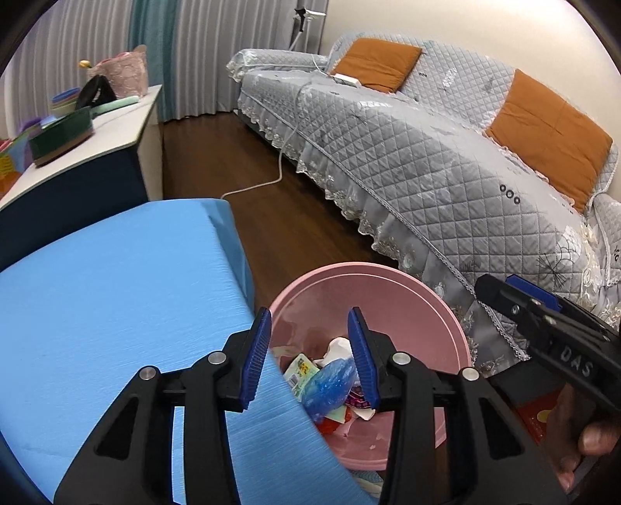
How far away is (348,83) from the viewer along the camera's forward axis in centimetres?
96.3

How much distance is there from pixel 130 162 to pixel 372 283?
14.61 inches

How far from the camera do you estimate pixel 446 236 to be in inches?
17.89

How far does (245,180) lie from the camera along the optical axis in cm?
96.6

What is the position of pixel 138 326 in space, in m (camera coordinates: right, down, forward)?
(-0.155, 0.066, 0.166)

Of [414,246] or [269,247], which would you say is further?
[269,247]

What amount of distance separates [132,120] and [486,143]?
920 millimetres

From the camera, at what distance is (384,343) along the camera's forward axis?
89mm

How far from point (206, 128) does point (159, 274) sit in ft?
5.427

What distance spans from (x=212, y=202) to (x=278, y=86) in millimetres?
840

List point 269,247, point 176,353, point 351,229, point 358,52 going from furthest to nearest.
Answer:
point 358,52, point 351,229, point 269,247, point 176,353

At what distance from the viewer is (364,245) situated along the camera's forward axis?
2.509 ft

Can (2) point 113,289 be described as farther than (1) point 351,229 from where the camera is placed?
No

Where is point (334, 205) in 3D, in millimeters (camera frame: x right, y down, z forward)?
(89, -182, 902)

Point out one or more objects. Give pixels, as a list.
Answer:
- blue tabletop [97, 311]

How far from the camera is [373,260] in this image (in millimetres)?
725

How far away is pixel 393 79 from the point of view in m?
0.955

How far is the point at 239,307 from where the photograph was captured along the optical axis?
0.202 metres
